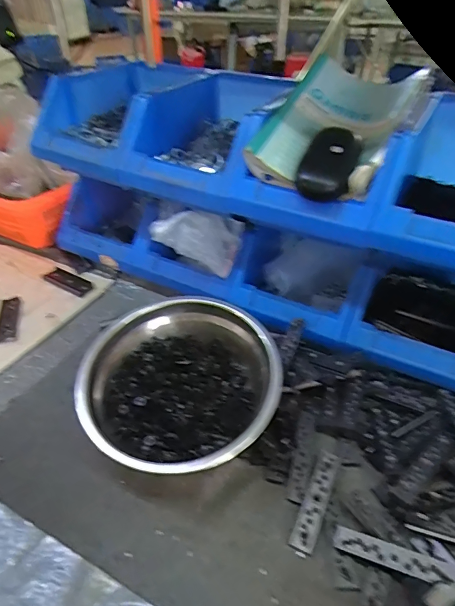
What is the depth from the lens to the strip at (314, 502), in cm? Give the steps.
Edge pixels: (333, 453), (299, 551)
Physical span across the view ≈ 9.3 cm
Apparent span = sqrt((333 - 299)^2 + (551 - 453)^2) = 104 px
Focal length ≈ 410 px
Depth = focal length * physical span / apparent span = 410 * 9.3 / 104 = 36.7 cm
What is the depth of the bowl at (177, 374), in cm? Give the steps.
Edge pixels: (74, 385), (282, 385)
Physical span across the view ≈ 21.2 cm
Apparent span = 282 - 74 = 208 px
Depth = focal length * physical span / apparent span = 410 * 21.2 / 208 = 41.8 cm
